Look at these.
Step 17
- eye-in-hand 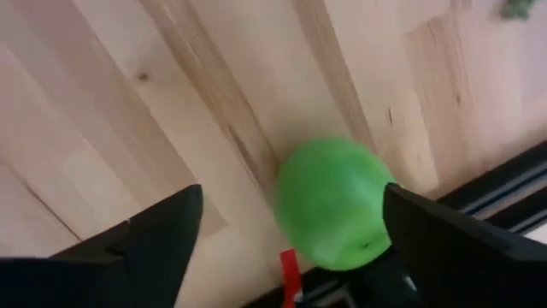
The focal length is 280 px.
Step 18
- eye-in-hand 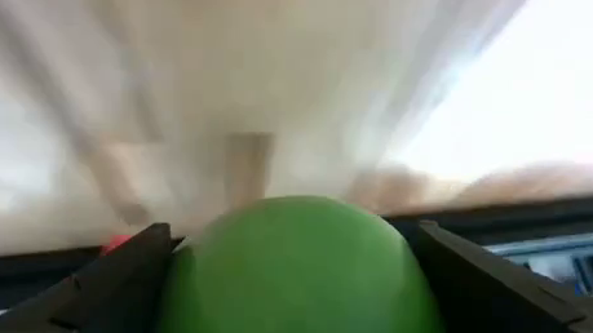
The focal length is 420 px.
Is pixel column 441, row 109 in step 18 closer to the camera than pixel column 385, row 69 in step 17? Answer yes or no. yes
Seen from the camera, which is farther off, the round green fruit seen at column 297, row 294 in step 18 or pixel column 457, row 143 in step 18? pixel column 457, row 143 in step 18
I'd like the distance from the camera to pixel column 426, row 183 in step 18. about 17.9 cm
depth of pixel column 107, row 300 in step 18 about 6.7 cm
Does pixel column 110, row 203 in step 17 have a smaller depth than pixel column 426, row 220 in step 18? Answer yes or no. yes
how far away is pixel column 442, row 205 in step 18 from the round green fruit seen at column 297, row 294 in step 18 about 15.1 cm
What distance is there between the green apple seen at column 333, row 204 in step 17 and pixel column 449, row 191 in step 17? about 14.4 cm
